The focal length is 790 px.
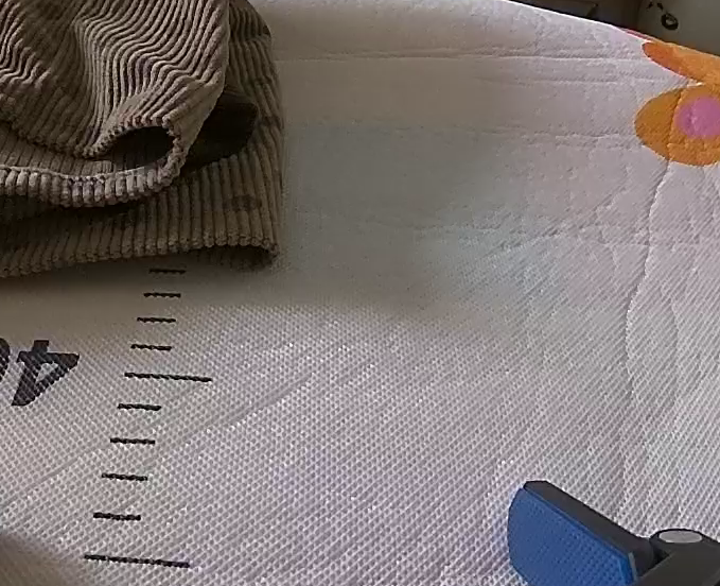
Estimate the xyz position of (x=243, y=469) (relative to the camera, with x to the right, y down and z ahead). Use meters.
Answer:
(-0.022, 0.034, 0.152)

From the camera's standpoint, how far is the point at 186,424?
15.9 cm

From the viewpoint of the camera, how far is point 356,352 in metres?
0.180

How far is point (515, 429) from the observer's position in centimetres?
16.6

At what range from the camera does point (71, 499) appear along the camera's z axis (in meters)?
0.142

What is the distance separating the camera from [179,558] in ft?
0.443

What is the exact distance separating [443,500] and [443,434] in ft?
0.055

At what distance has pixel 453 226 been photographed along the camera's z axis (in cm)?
22.1

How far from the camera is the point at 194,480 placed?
149 mm

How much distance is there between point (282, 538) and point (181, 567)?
1.9 centimetres

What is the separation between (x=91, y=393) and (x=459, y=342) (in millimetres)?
84

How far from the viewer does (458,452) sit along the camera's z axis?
0.160 meters

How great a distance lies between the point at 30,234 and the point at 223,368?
2.36 inches

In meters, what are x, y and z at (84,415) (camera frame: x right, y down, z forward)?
(-0.057, 0.026, 0.157)

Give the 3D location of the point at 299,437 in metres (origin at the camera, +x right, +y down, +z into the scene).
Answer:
(-0.012, 0.029, 0.160)

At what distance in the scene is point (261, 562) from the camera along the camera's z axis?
0.136 metres

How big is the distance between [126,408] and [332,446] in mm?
44
